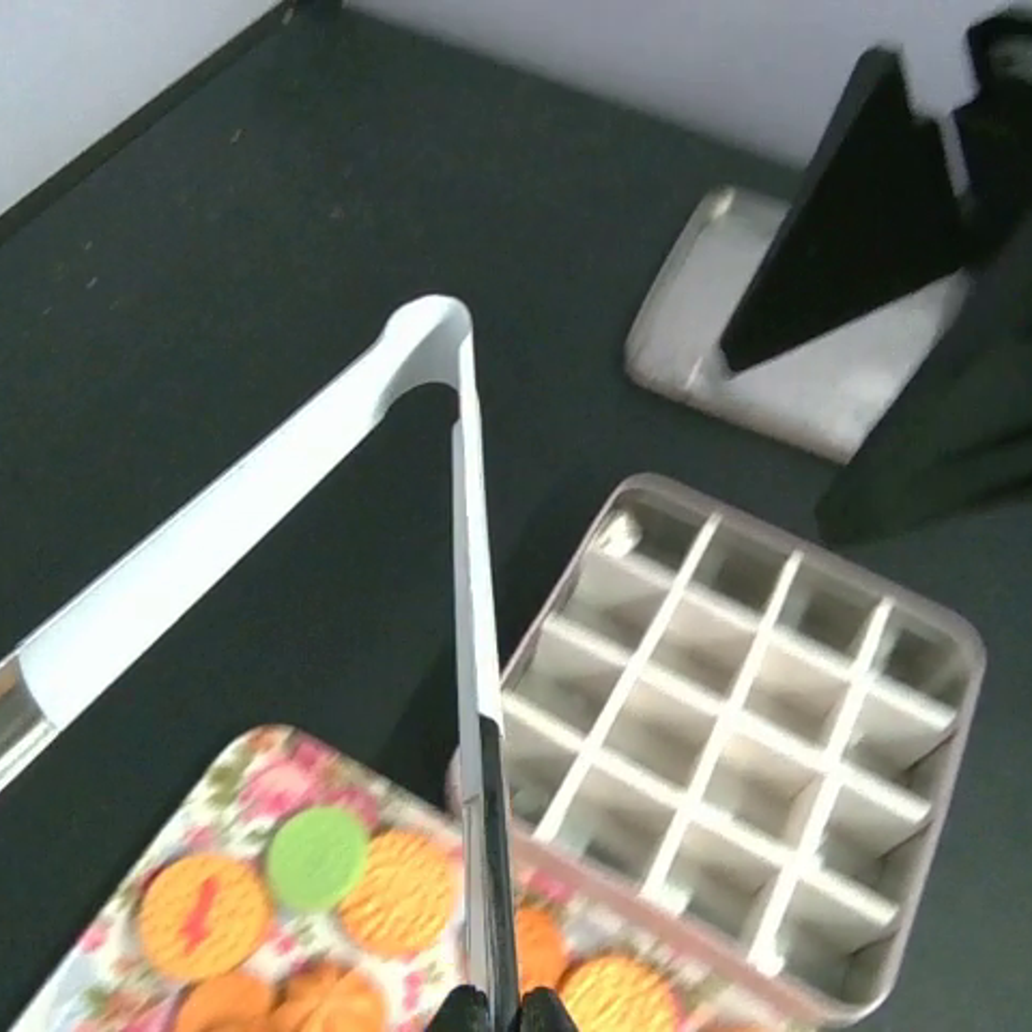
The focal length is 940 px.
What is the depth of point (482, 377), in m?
0.56
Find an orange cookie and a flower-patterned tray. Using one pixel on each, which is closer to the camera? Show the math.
Orange cookie: pixel (203, 914), depth ≈ 36.9 cm
Flower-patterned tray: pixel (278, 775), depth ≈ 41.4 cm
Depths: 36.9 < 41.4
Closer to the camera: orange cookie
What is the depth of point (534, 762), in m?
0.39
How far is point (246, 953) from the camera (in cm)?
36.3
